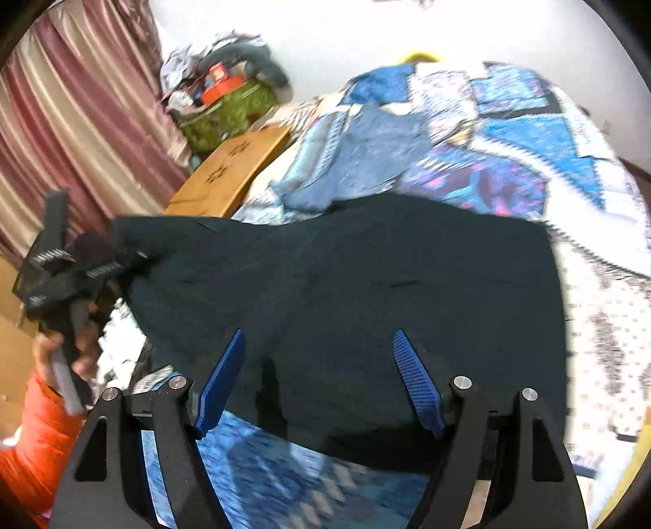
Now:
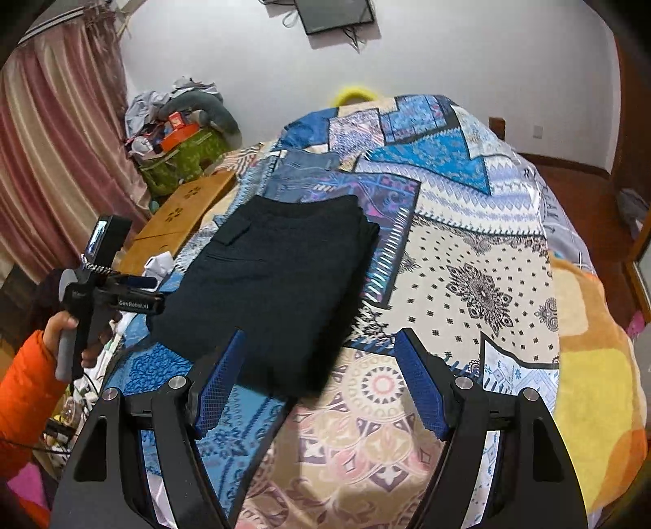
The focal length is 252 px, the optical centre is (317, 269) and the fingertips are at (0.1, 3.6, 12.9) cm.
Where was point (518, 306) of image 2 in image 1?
[627, 367]
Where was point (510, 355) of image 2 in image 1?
[613, 428]
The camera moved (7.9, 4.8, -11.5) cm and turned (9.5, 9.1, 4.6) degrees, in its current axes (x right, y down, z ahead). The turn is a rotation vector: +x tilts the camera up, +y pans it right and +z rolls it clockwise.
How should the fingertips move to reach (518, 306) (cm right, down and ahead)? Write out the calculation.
Match in image 1: (627, 367)
Lens distortion: too large to triangulate
Estimated depth ≈ 23.0 cm
Right of the camera ≈ 24.2 cm
Down from the camera ≈ 4.4 cm
From the fingertips = (right, down, depth) - fingertips = (24.2, 4.4, 23.0) - (0.1, 3.6, 12.9) = (24.1, 0.8, 10.1) cm
Between the fingers? no
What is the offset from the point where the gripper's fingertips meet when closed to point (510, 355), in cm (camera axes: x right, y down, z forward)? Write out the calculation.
Match in image 1: (613, 428)
Lens distortion: too large to triangulate
Estimated depth ≈ 18.8 cm
Right of the camera ≈ 19.4 cm
Down from the camera ≈ 8.6 cm
From the fingertips = (right, down, depth) - fingertips = (19.4, 8.6, 18.8) - (0.1, 3.6, 12.9) = (19.3, 5.0, 5.9) cm
Between the fingers? no
